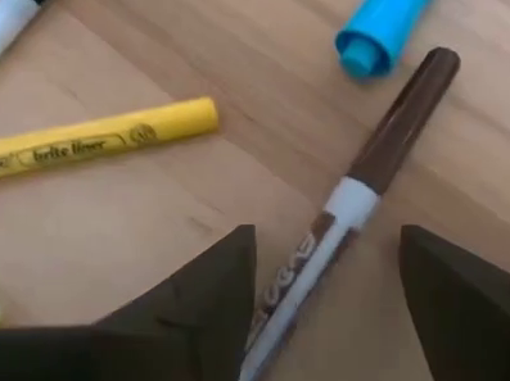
If you stood beside the camera facing the same way as the lens, which side is the brown cap at pixel 406,119 on, right or left? Answer: Right.
Which side border of the image, right or left, has less space between it and the brown cap at pixel 406,119? Answer: Right.
